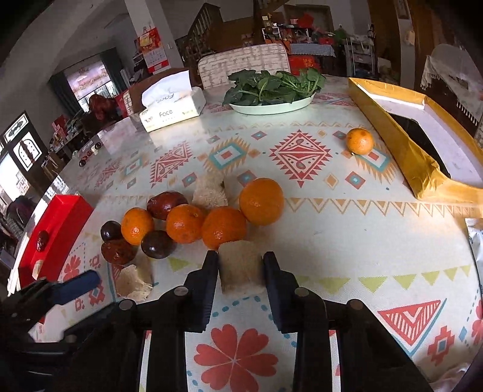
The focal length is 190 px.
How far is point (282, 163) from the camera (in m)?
0.20
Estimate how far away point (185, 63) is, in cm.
218.2
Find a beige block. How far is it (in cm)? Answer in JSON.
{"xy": [240, 266], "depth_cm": 10.4}
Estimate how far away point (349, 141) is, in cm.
16.8
